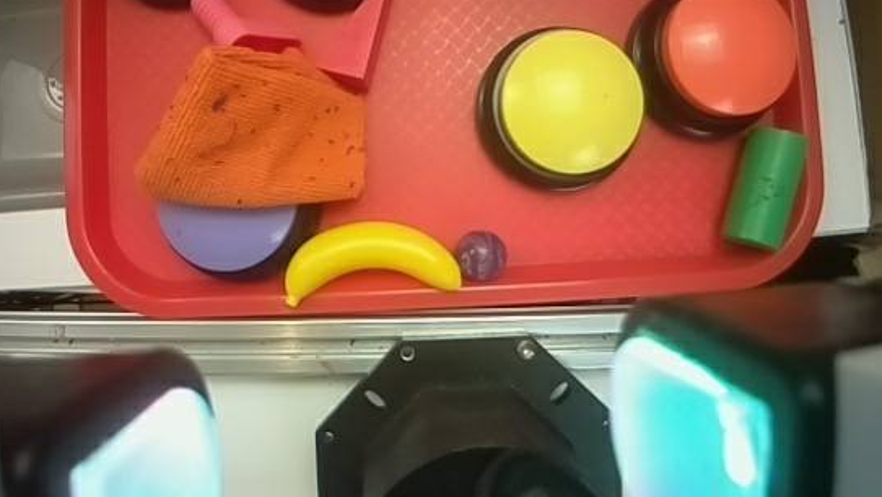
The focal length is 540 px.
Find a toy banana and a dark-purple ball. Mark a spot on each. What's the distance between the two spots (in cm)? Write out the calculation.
Toy banana: at (371, 259), depth ≈ 26.8 cm
Dark-purple ball: at (484, 253), depth ≈ 27.0 cm
Offset in the image plane ≈ 5.6 cm
Depth offset = 27.0 − 26.8 = 0.2 cm
Distance = √(offset in the image plane² + depth offset²) = √(5.6² + 0.2²) = 5.6 cm
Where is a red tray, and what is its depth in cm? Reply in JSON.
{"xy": [414, 87], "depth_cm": 29.4}
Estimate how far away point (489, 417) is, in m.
0.225
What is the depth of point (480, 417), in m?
0.224
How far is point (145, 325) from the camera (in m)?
0.281
